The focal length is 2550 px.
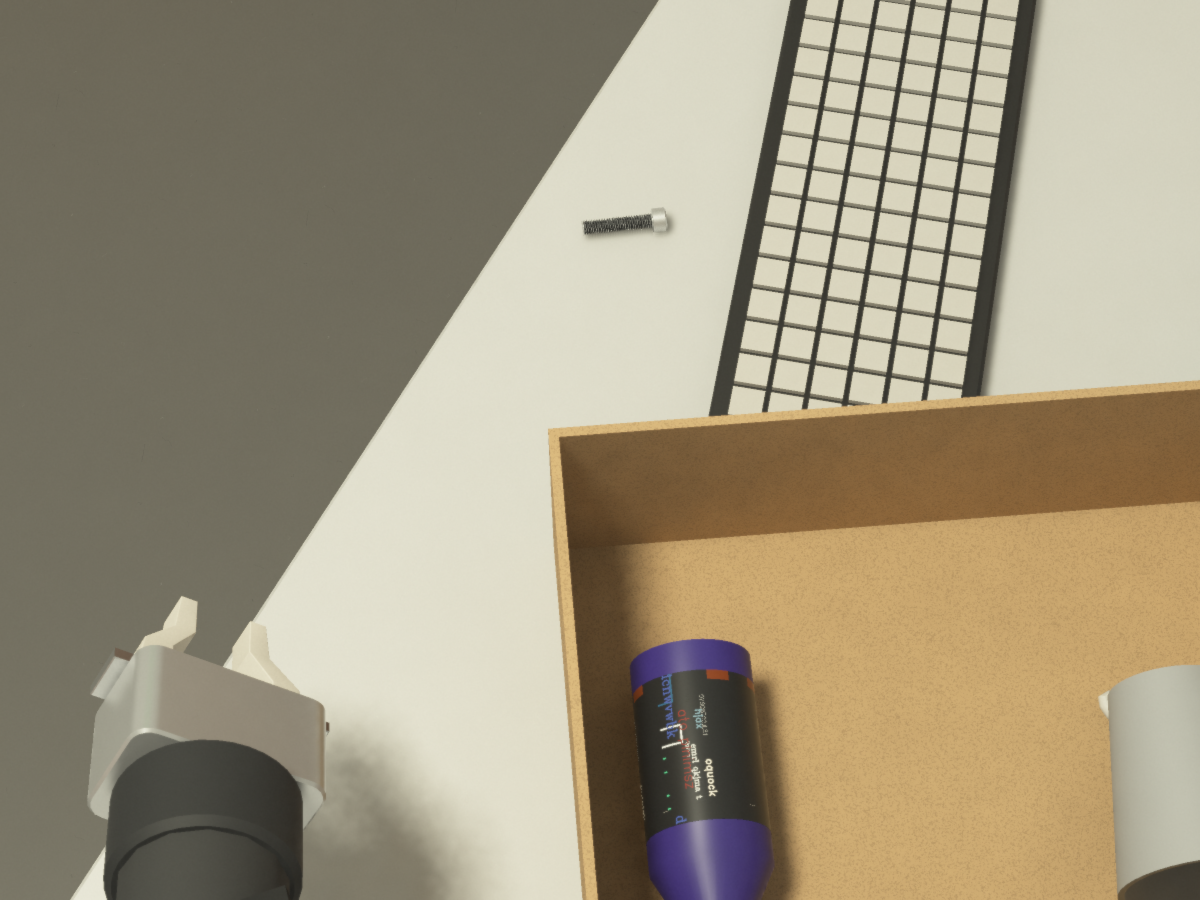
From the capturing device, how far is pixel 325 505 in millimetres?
2133

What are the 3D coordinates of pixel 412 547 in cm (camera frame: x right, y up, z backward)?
(-9.1, -4.7, -123.7)

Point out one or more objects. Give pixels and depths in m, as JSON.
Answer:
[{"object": "keyboard", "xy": [877, 206], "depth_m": 1.309}]

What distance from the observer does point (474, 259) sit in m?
2.24

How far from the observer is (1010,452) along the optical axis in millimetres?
1179

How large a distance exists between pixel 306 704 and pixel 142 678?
0.229ft

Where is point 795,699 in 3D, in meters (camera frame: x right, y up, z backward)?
(0.092, -0.117, -1.196)

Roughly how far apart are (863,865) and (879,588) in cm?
13.9

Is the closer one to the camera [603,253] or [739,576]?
[739,576]

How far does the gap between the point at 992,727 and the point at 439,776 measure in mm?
258

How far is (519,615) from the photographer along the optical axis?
122.0 centimetres

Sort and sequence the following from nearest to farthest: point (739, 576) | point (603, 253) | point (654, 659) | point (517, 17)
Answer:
point (654, 659)
point (739, 576)
point (603, 253)
point (517, 17)

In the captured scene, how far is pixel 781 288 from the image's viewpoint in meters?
1.28

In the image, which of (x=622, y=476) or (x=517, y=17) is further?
(x=517, y=17)

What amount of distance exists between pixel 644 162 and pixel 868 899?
41.3cm

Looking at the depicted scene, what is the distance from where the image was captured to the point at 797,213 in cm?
130.4

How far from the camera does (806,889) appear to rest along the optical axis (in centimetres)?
115.4

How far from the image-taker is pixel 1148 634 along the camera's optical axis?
1211mm
